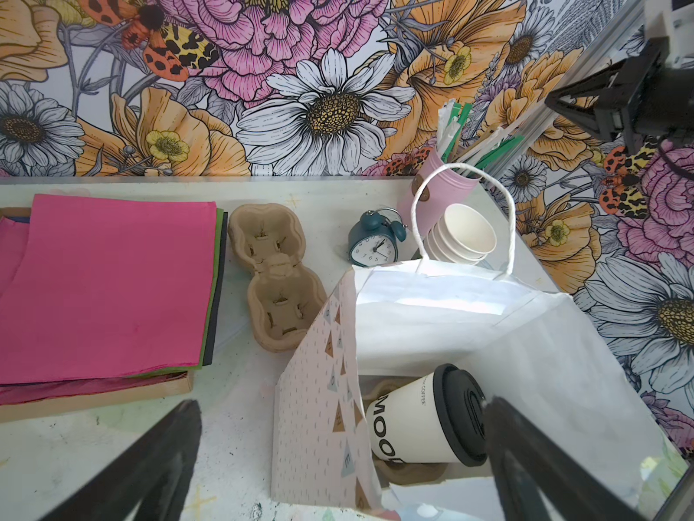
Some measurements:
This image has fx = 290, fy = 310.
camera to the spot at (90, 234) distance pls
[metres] 0.343 metres
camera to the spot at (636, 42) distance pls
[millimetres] 591 millimetres
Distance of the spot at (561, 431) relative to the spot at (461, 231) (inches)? 9.8 inches
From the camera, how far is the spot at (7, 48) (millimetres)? 318 millimetres
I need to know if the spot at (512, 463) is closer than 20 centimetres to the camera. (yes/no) yes
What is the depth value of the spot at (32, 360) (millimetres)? 276 millimetres
